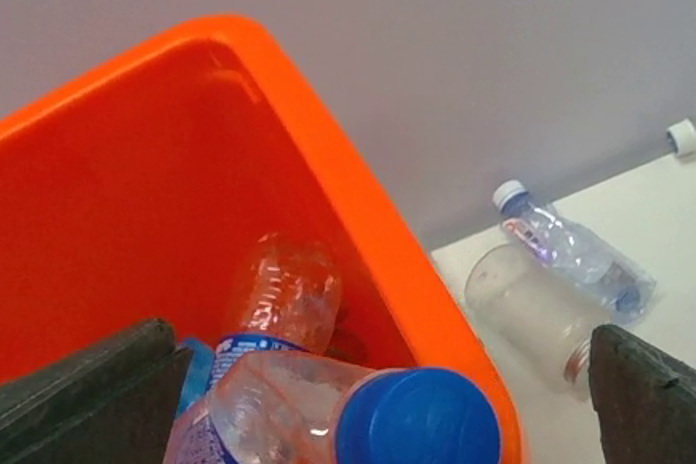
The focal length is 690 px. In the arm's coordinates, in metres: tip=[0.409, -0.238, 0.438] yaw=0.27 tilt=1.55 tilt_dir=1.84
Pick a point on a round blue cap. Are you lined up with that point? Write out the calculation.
Round blue cap: at (420, 436)
Spot straight below the gripper: below the picture
Offset right in the picture ≈ 0.010 m
Offset up in the picture ≈ -0.025 m (measured parallel to the ground, though from here the point appears above the landing spot)
Picture right, in the arm's axes = (cos(yaw), sin(yaw)) = (cos(0.27), sin(0.27)) = (0.964, 0.267)
Picture up, in the arm's axes = (-sin(yaw), cos(yaw)) = (-0.267, 0.964)
Move = offset right · picture right + offset up · picture up = 0.010 · (0.964, 0.267) + (-0.025) · (-0.267, 0.964) = (0.016, -0.021) m
New position = tip + move = (0.409, -0.238) + (0.016, -0.021) = (0.425, -0.259) m
Length of the move = √(0.016² + (-0.021)²) = 0.026 m
Lined up (within 0.02 m)? 0.026 ≥ 0.02, so no
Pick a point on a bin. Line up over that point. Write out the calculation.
Bin: at (76, 224)
Spot straight below the gripper: below the picture
Offset right in the picture ≈ -0.205 m
Offset up in the picture ≈ 0.162 m
Picture right, in the arm's axes = (cos(yaw), sin(yaw)) = (cos(0.27), sin(0.27)) = (0.964, 0.267)
Picture up, in the arm's axes = (-sin(yaw), cos(yaw)) = (-0.267, 0.964)
Move = offset right · picture right + offset up · picture up = -0.205 · (0.964, 0.267) + 0.162 · (-0.267, 0.964) = (-0.241, 0.101) m
New position = tip + move = (0.409, -0.238) + (-0.241, 0.101) = (0.168, -0.137) m
Length of the move = √((-0.241)² + 0.101²) = 0.261 m
Lined up already (within 0.02 m)? 0.261 ≥ 0.02, so no
